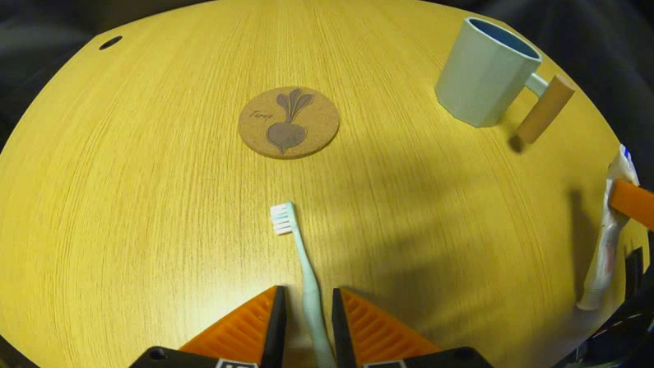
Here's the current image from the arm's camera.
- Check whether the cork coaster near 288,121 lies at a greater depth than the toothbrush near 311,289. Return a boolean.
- true
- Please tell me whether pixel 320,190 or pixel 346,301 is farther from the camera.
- pixel 320,190
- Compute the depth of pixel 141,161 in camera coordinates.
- approx. 18.2 centimetres
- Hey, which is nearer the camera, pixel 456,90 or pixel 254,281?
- pixel 254,281
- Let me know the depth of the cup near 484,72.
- approx. 16.7 centimetres
